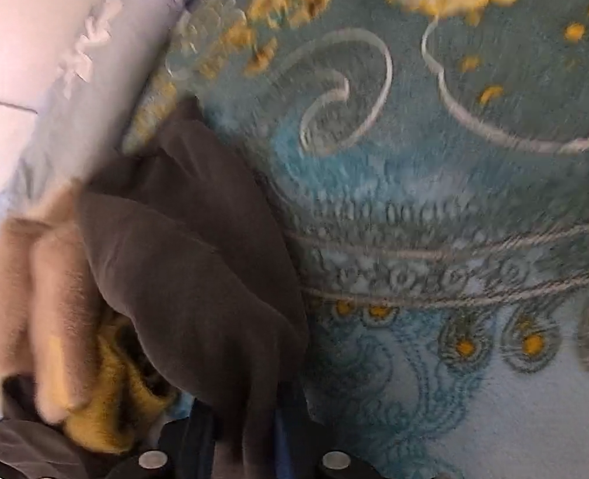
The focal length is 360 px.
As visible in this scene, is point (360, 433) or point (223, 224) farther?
point (223, 224)

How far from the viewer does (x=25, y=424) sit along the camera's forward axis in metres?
0.216

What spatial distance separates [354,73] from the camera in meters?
0.170

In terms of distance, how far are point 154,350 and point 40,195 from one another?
0.489 metres

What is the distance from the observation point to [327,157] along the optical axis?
0.565 ft

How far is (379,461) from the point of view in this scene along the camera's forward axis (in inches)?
4.74

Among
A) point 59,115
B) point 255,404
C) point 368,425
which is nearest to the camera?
point 255,404

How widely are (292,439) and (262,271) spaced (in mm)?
86

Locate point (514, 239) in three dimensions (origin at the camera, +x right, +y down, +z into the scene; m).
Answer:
(0.077, -0.003, 0.109)

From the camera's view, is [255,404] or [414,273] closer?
[255,404]

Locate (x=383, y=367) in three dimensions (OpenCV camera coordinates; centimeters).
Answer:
(3.6, 4.8, 13.2)

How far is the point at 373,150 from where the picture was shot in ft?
0.510

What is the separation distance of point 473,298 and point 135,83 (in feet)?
1.267

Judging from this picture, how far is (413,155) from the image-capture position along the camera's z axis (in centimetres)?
14.2

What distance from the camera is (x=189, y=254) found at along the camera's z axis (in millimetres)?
132

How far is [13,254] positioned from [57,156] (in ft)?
0.817

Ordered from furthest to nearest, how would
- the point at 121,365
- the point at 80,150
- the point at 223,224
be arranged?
the point at 80,150
the point at 121,365
the point at 223,224

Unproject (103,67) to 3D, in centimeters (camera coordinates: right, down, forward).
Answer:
(-21.5, -21.7, 35.2)

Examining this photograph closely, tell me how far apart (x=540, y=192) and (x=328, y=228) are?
9.4cm

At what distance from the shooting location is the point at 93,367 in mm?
192

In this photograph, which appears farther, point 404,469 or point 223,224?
point 223,224

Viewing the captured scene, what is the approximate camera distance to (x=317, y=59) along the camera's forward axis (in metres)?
0.189

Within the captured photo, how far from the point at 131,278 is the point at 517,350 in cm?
14.0
